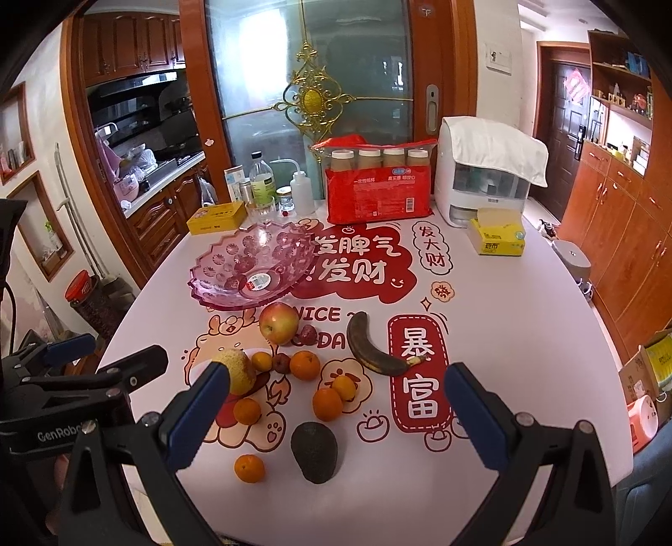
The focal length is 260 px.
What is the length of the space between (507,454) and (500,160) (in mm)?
637

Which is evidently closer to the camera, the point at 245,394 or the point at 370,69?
the point at 245,394

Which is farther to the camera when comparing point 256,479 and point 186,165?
point 186,165

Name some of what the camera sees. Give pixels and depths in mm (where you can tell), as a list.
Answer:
- dark banana (360, 345): 381 mm
- dark avocado (315, 452): 255 mm
- yellow pear (240, 372): 324 mm
- red apple (278, 324): 391 mm
- empty pink glass bowl (252, 263)

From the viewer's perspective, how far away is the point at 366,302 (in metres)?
0.479

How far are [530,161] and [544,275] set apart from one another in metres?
0.293

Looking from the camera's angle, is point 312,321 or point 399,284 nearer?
point 312,321

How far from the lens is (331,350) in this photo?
16.23 inches

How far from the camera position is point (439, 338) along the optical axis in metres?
0.408

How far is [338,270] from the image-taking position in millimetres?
549

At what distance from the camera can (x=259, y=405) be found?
1.133 feet

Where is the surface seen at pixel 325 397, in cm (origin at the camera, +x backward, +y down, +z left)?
(-31.5, 14.1, 1.5)

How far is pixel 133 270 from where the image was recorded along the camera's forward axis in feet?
3.734

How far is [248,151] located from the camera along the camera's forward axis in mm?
740

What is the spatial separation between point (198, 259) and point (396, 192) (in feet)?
1.683

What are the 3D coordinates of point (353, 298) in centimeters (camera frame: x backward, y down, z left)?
(-49.0, 1.8, -3.1)

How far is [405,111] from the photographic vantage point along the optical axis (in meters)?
0.611

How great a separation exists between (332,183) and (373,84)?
0.349 metres
